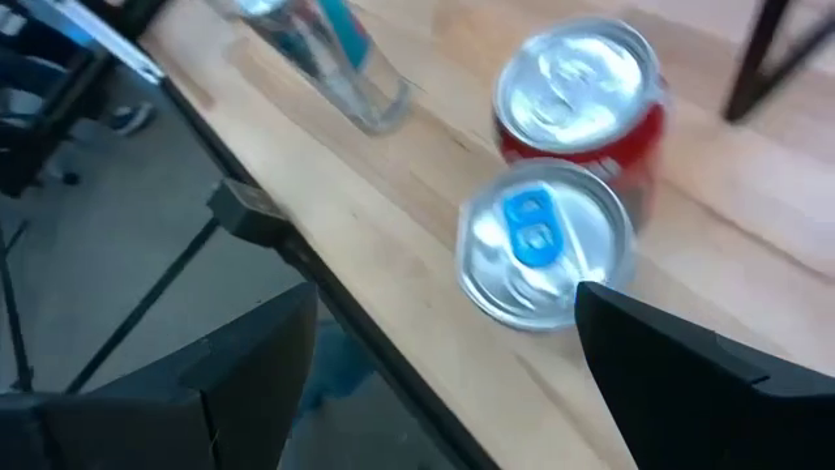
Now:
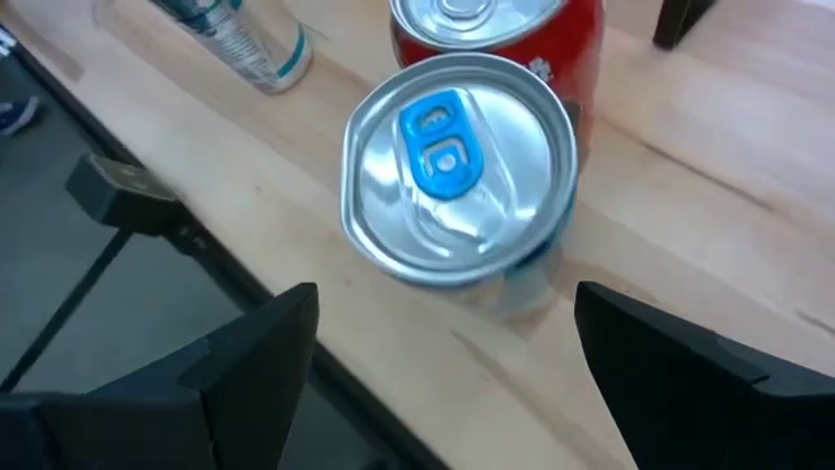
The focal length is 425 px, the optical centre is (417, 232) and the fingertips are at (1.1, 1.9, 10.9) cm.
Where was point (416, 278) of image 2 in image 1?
[510, 322]
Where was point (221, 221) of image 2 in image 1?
[322, 240]
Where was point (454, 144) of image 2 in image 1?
[543, 228]
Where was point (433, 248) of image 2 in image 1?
[522, 300]
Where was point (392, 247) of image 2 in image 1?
[491, 295]
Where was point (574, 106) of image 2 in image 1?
[638, 191]
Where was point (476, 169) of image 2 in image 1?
[558, 248]
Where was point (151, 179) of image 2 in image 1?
[268, 199]
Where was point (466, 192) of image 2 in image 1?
[549, 263]
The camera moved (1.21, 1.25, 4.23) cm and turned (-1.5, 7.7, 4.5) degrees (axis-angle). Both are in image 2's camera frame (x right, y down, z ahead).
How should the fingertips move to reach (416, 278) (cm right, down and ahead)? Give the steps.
Same point in image 1: (510, 322)
Lens distortion: small
Corrected for the turn = (510, 322) rotated by (1.5, -7.7, -4.5) degrees = (457, 304)
Parallax in x = 457 - 416 = 41 px
Pixels from centre = 457 - 417 = 40 px
Depth = (focal length * move right - pixels from centre * move ahead) / parallax = (425 * 1.21 - 40 * 4.23) / 41 = (514.25 - 169.2) / 41 = 345.05 / 41 = 8.4 cm
Right of the camera = (x - centre x) * depth / focal length = (416 - 417) * 8.4 / 425 = 0.0 cm
Down from the camera = (y - centre y) * depth / focal length = (278 - 232) * 8.4 / 425 = 0.9 cm
From the fingertips = (right, down, depth) - fingertips = (0.0, 0.9, 8.4) - (1.1, 1.9, 10.9) = (-1.1, -1.0, -2.5) cm
Between the fingers? maybe
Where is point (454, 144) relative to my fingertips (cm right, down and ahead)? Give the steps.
Same point in image 1: (543, 228)
Lens distortion: small
Corrected for the turn = (543, 228) rotated by (1.5, -7.7, -4.5) degrees = (482, 210)
Parallax in y = 210 - 144 = 66 px
Pixels from centre = 210 - 232 = -22 px
Depth = (focal length * move down - pixels from centre * move ahead) / parallax = (425 * 1.25 - (-22) * 4.23) / 66 = (531.25 - (-93.06)) / 66 = 624.31 / 66 = 9.5 cm
Right of the camera = (x - centre x) * depth / focal length = (454 - 417) * 9.5 / 425 = 0.8 cm
Down from the camera = (y - centre y) * depth / focal length = (144 - 232) * 9.5 / 425 = -2.0 cm
From the fingertips = (right, down, depth) - fingertips = (0.8, -2.0, 9.5) - (1.1, 1.9, 10.9) = (-0.3, -3.9, -1.4) cm
Between the fingers? no
